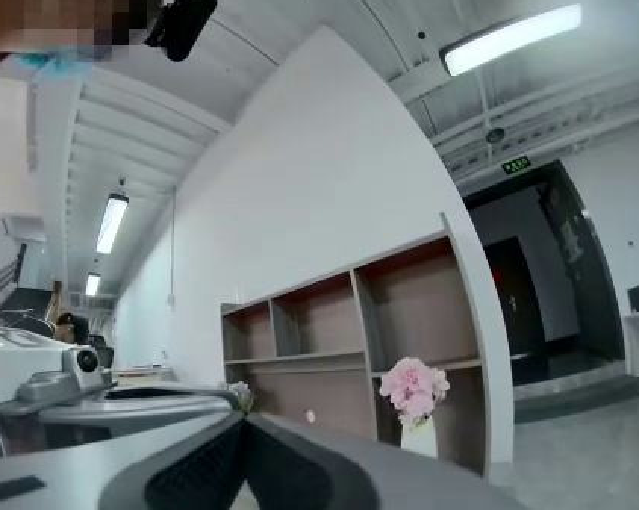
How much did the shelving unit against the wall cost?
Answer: The photo cannot reveal its price.
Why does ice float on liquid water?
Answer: Ice floats because it is less dense than liquid water.
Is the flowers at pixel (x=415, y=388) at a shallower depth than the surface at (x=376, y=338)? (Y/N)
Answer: Y
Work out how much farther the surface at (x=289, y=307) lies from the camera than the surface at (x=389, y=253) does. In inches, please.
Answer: 9.7
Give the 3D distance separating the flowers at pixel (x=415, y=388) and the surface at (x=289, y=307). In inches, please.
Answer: 21.7
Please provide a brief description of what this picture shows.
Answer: The picture shows a wide-angle, tilted view of an indoor room with a white wall, an open shelving unit, pink flowers in a white vase, ceiling lights and an open doorway on the right.
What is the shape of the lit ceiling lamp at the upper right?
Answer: It is long and narrow, like a bar.
